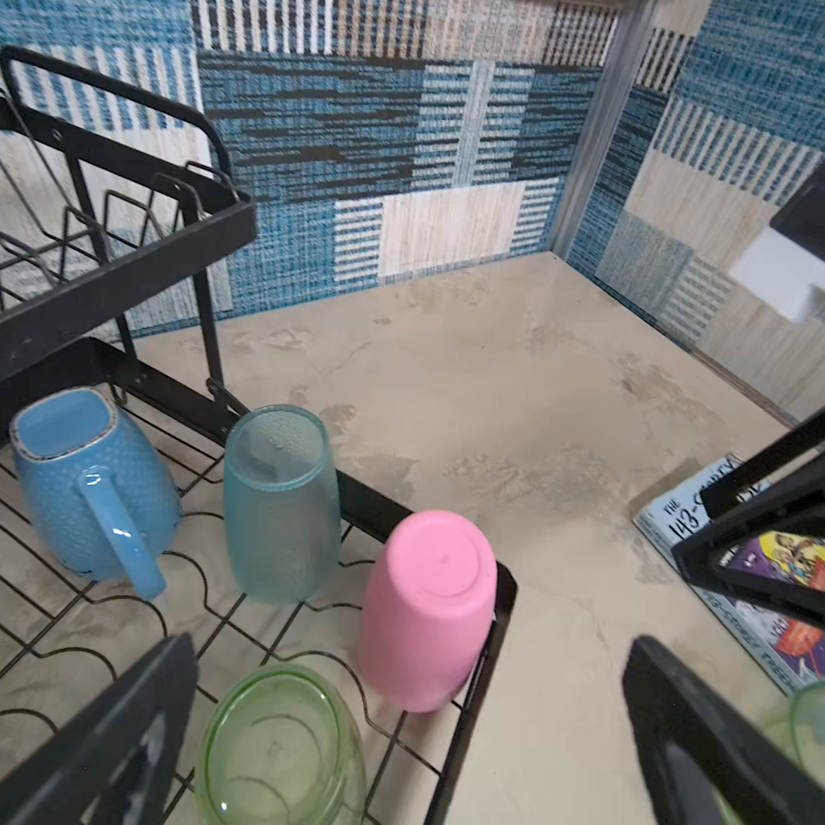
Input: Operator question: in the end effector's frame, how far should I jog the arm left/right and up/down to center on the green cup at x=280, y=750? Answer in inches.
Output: 2.1in to the left, then 4.5in down
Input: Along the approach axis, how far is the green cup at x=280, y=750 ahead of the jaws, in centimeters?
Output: 4.5cm
